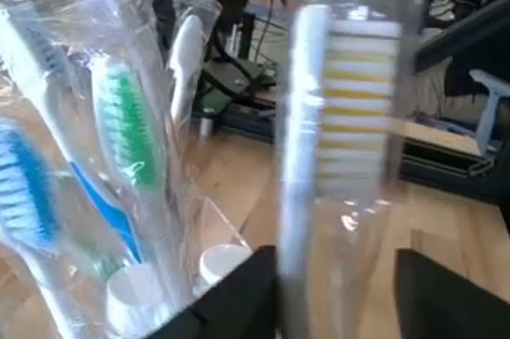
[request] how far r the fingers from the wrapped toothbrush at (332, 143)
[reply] Roughly 0.033 metres.
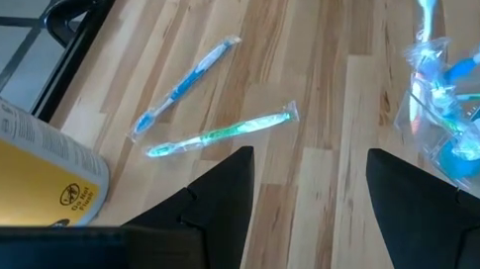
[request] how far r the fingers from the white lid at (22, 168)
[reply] Roughly 0.293 metres.
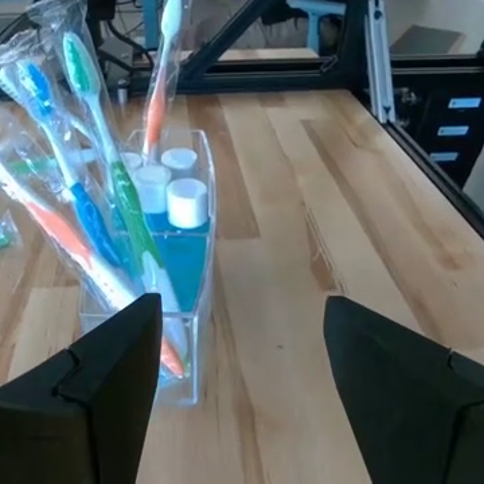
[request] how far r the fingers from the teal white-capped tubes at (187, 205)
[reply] Roughly 0.135 metres.
